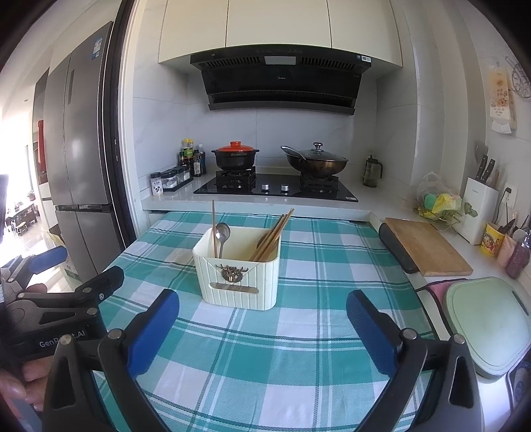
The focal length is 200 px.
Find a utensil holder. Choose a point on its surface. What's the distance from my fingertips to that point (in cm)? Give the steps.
Where the fingertips would meet: pixel (263, 286), depth ≈ 12.9 cm
Utensil holder: pixel (231, 281), depth ≈ 36.4 cm
Ahead = object depth - fingertip depth = 36.4 - 12.9 = 23.5 cm
Right of the fingertips ≈ -5.7 cm
Down from the fingertips ≈ 5.8 cm
Straight-line distance = √(ahead² + right² + down²) = √(23.5² + (-5.7)² + 5.8²) = 24.9 cm
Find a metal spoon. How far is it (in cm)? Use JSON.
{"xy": [222, 228], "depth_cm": 45.0}
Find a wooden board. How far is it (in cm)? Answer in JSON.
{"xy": [434, 255], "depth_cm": 41.1}
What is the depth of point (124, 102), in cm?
58.9
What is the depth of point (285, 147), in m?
0.70
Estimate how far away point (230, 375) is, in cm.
26.5
